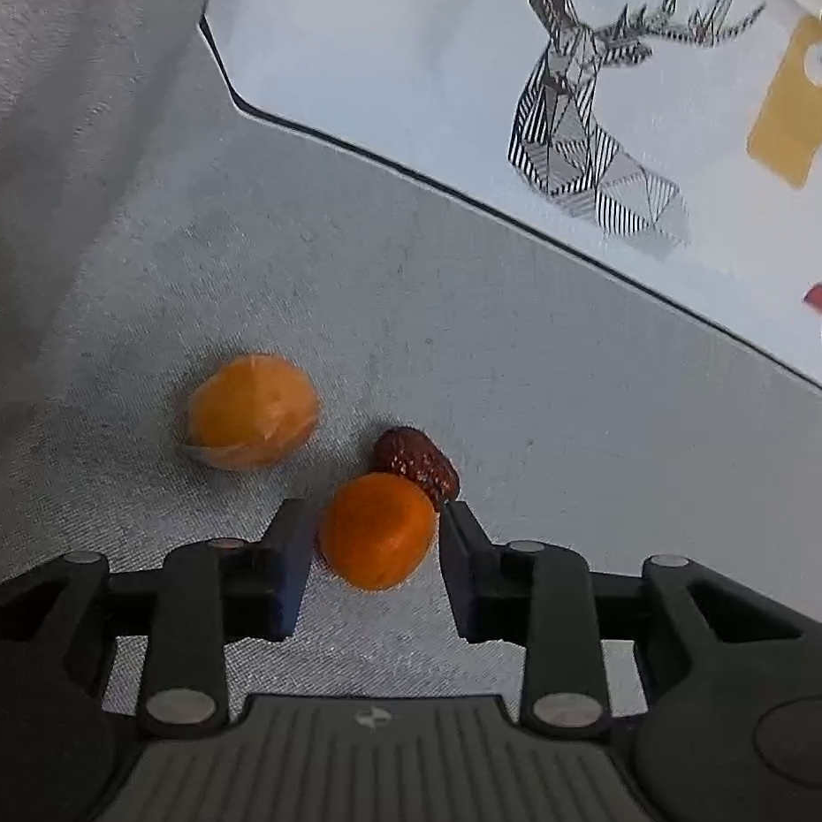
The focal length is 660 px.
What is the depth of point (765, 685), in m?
0.058
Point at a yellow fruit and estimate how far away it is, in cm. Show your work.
Pixel: (257, 409)
Opposite edges: (193, 451), (307, 377)
Apparent size = √((307 - 193)² + (451 - 377)²) = 136 px
Physical size ≈ 4.4 cm
Depth = focal length × physical size / apparent size = 660 × 4.4 / 136 = 21.4 cm
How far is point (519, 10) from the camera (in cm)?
32.5
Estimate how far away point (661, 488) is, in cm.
28.7
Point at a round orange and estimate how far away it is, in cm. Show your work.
Pixel: (380, 521)
Opposite edges: (346, 580), (407, 479)
Apparent size = √((407 - 346)² + (580 - 479)²) = 118 px
Physical size ≈ 3.8 cm
Depth = focal length × physical size / apparent size = 660 × 3.8 / 118 = 21.3 cm
